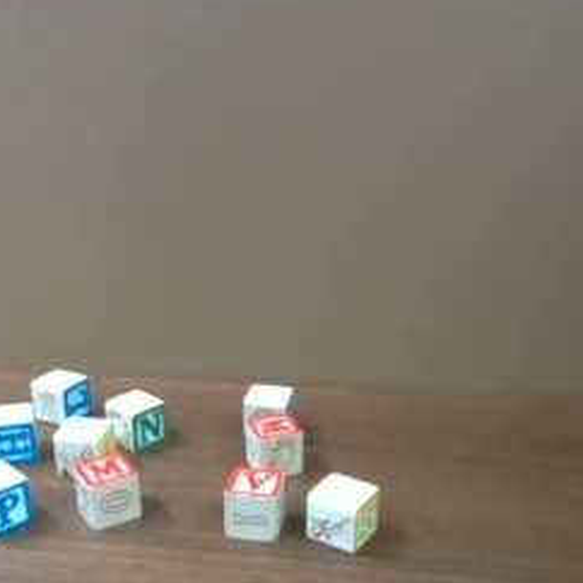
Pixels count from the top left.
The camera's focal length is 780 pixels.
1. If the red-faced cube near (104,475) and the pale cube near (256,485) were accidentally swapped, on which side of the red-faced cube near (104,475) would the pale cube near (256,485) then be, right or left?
Left.
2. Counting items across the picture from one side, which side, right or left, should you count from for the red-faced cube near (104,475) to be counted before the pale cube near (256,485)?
Left.
